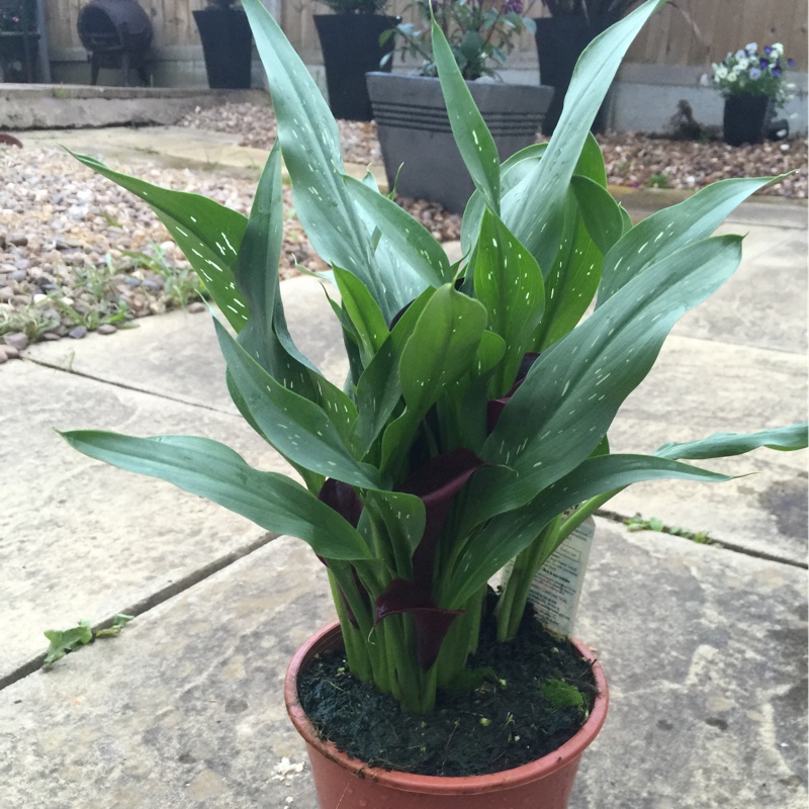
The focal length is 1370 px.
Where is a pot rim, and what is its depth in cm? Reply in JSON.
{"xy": [442, 782], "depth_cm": 74.6}
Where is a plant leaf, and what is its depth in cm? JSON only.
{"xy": [228, 484], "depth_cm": 72.3}
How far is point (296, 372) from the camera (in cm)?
75.9
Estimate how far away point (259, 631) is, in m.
1.02
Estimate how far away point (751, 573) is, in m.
1.10
